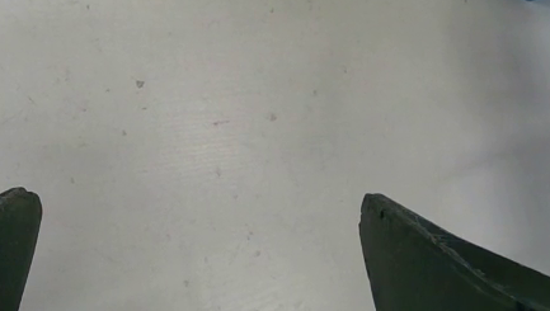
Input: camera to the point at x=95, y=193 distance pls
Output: Around 0.279 m.
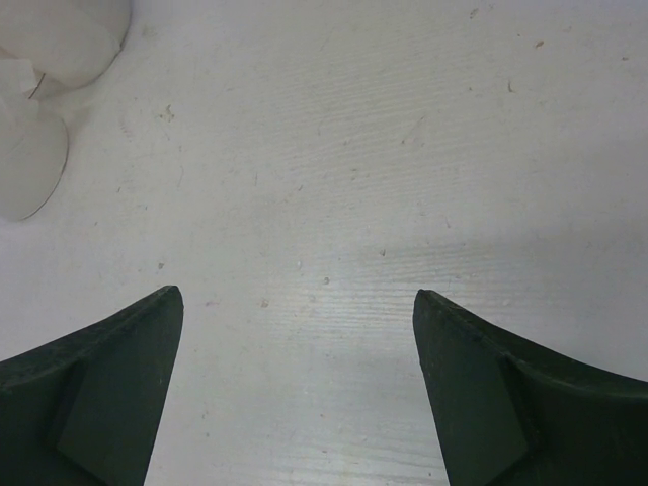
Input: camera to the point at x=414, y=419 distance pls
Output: Around 0.228 m.
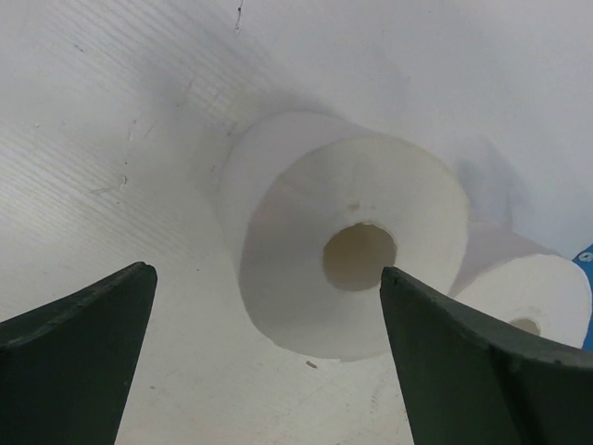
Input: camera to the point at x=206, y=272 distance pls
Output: Around 0.272 m.
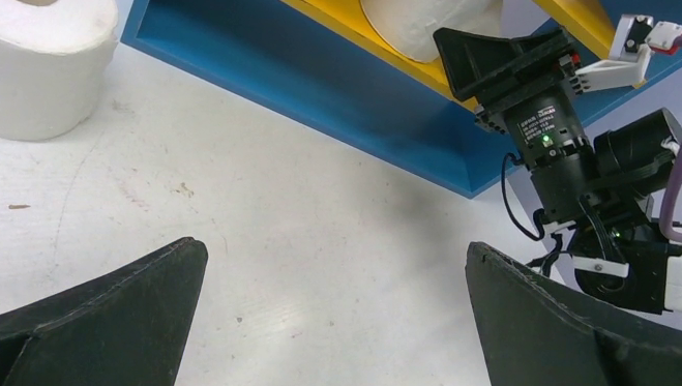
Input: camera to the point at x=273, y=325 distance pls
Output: Around 0.396 m.
